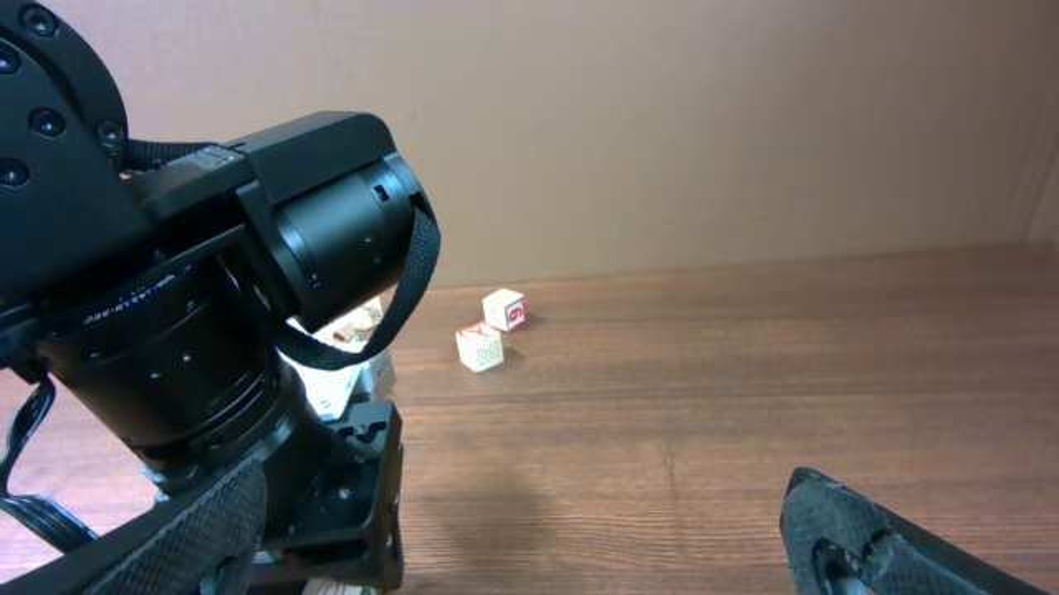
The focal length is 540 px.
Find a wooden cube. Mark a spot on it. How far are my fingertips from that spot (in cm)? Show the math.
Where the fingertips would meet: pixel (523, 492), depth ~ 9.5 cm
Wooden cube: pixel (480, 344), depth ~ 46.4 cm
Forward = object depth - fingertip depth = 46.4 - 9.5 = 36.9 cm
Right of the fingertips ~ -3.7 cm
Down from the fingertips ~ 0.7 cm
Distance = sqrt(forward**2 + right**2 + down**2) = sqrt(36.9**2 + (-3.7)**2 + 0.7**2) = 37.1 cm
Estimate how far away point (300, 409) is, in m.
0.198
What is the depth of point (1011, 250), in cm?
56.7
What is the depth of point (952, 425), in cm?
34.8
